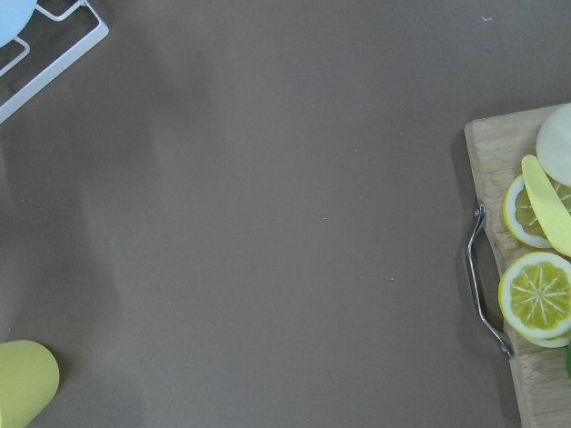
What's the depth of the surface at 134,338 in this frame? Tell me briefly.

13.1 inches from the camera.

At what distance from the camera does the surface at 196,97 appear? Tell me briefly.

Its depth is about 13.3 inches.

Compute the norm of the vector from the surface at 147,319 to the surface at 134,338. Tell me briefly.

Estimated: 0.7 inches.

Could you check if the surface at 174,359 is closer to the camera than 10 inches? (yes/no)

No.

